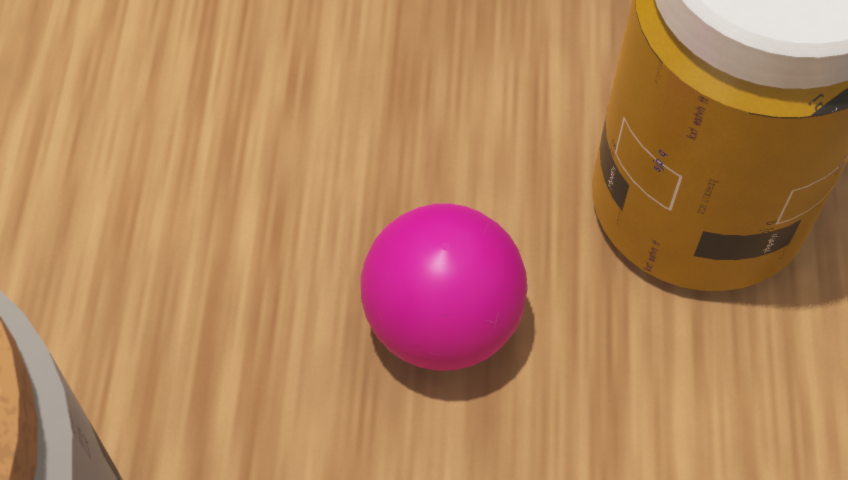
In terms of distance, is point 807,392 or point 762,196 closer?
point 762,196

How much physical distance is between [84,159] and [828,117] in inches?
8.24

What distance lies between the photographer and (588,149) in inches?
15.28

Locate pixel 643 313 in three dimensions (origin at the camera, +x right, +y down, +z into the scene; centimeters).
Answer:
(6.0, 2.0, 36.2)

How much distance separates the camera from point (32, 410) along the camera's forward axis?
0.644 feet

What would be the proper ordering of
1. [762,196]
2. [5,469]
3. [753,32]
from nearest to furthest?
[5,469] → [753,32] → [762,196]

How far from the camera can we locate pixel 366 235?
0.37 metres

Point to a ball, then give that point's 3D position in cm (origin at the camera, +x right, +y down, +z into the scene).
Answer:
(443, 287), at (0.5, 1.1, 32.0)

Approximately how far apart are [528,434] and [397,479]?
3.6cm

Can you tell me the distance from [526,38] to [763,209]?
0.11 metres

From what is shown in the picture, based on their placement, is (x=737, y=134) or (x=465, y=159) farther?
(x=465, y=159)

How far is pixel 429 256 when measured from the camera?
12.69 inches

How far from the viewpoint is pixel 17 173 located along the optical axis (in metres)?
0.38

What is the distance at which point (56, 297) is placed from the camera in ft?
1.19

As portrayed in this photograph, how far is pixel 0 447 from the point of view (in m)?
0.18

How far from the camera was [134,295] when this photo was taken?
364 mm

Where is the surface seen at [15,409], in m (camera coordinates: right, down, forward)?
(-0.058, 0.024, 0.187)

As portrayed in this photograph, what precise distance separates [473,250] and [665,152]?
0.169ft
